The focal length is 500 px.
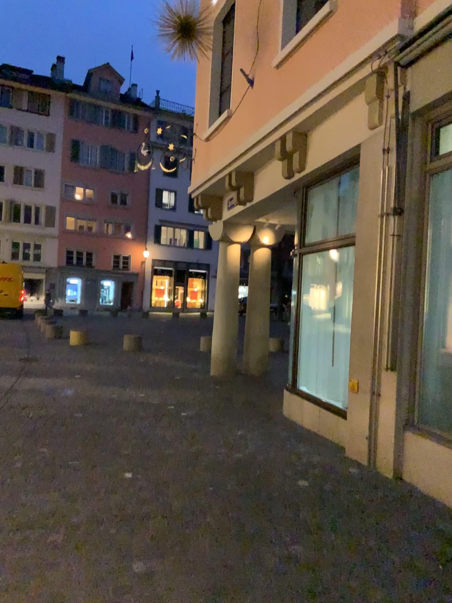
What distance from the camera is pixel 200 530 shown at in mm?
2904

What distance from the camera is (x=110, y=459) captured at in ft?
13.5

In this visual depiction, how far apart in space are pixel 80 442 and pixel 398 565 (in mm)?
2971

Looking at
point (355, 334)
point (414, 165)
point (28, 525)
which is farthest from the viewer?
point (355, 334)

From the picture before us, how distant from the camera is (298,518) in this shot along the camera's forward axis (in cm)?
309

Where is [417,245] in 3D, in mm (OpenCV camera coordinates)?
(1516, -395, 3957)

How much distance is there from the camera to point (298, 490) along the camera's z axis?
355cm

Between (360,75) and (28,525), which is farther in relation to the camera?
(360,75)

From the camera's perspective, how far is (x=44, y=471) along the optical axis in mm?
3826

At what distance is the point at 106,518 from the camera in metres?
3.03

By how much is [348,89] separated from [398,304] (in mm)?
2047

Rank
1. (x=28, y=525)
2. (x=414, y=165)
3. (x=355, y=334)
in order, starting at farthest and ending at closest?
(x=355, y=334) → (x=414, y=165) → (x=28, y=525)

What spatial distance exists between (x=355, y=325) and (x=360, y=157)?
149 centimetres

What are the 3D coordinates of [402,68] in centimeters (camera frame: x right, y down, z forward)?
(138, -176, 388)

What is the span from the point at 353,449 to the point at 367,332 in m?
1.03

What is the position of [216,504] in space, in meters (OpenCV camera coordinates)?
(-0.06, 1.37, 3.27)

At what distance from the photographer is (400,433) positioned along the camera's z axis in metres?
3.98

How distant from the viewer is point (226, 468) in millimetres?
3988

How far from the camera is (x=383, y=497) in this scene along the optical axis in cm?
346

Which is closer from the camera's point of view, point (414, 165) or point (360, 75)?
point (414, 165)

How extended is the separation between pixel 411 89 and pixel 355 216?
1136mm

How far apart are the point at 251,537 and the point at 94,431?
2571mm
